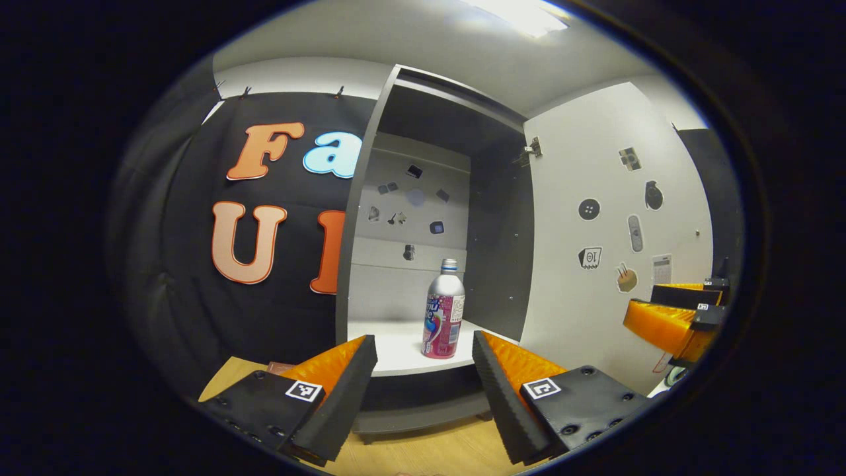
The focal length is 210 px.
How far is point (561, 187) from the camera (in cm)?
33.0
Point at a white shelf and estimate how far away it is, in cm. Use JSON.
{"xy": [397, 350], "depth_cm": 33.3}
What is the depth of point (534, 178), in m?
0.402
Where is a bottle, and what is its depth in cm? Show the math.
Pixel: (443, 311)
Edges: (425, 307), (463, 311)
Size in the image = √((463 − 425)² + (311 − 307)²) = 38 px
Actual size ≈ 6.3 cm
Depth = focal length × actual size / size in the image = 210 × 6.3 / 38 = 34.8 cm
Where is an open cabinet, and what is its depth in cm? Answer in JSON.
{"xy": [370, 218], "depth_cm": 55.4}
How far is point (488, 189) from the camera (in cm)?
57.4
